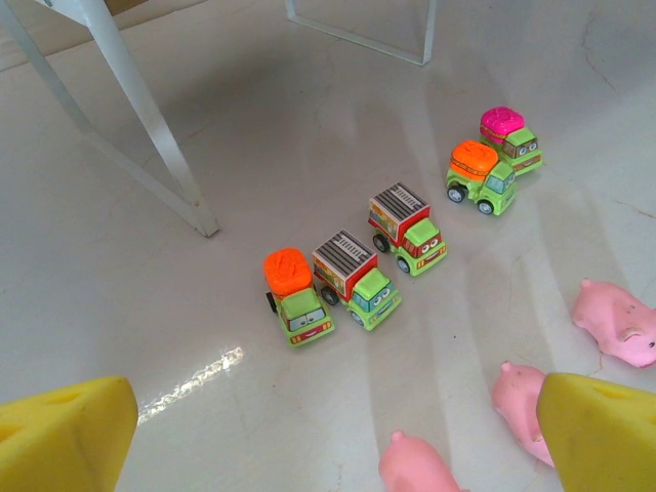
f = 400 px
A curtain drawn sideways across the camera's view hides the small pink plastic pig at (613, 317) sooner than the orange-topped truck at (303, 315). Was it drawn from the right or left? Right.
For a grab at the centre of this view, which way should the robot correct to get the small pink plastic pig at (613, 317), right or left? Right.
